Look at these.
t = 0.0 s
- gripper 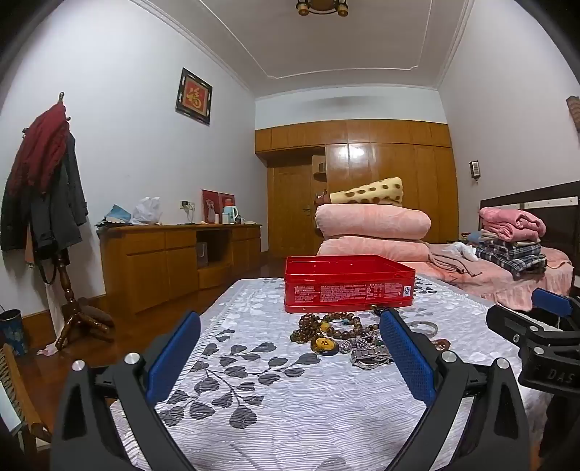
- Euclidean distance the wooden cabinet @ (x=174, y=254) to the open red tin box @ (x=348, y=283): 1.65 m
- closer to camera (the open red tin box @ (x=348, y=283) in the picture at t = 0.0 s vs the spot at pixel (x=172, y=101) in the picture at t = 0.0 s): the open red tin box @ (x=348, y=283) in the picture at t = 0.0 s
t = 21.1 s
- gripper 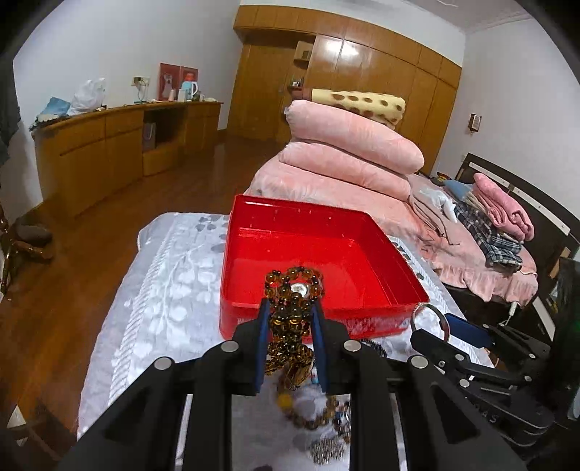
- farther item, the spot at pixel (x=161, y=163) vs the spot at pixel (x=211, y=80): the spot at pixel (x=211, y=80)
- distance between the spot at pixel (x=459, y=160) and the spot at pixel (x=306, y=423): 3.31 m
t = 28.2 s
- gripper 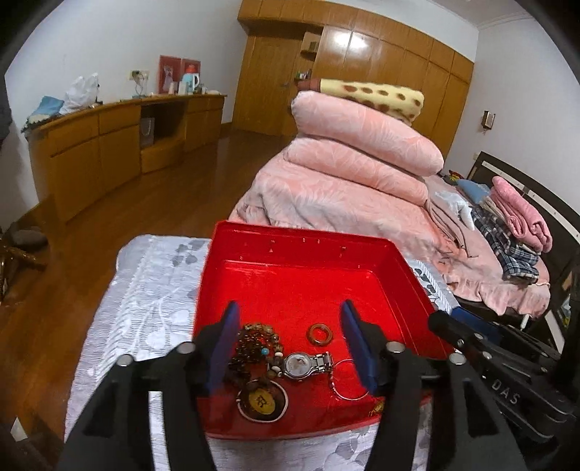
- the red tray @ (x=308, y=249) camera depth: 0.30 m
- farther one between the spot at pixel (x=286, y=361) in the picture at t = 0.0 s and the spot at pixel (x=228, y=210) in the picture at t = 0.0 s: the spot at pixel (x=228, y=210) in the picture at t = 0.0 s
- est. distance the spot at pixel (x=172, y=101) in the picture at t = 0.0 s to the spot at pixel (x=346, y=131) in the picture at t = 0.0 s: 2.75 m
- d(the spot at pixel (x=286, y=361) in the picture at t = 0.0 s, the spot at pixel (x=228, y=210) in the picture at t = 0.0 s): 2.51 m
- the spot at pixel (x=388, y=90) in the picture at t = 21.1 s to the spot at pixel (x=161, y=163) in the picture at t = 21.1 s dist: 3.06 m
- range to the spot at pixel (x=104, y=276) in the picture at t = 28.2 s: 0.73 m
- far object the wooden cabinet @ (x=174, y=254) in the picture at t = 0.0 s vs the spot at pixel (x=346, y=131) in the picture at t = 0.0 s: the spot at pixel (x=346, y=131) in the picture at t = 0.0 s
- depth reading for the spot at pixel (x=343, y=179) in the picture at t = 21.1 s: 0.94 m
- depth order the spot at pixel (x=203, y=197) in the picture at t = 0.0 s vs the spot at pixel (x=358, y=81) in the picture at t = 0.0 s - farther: the spot at pixel (x=358, y=81) in the picture at t = 0.0 s
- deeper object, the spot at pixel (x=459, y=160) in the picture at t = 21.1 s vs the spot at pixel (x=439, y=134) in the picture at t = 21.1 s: the spot at pixel (x=439, y=134) in the picture at t = 21.1 s
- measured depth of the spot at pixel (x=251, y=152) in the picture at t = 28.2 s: 2.38 m
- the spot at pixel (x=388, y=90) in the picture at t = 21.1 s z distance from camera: 2.40 m
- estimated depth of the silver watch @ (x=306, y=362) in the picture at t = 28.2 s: 0.20 m
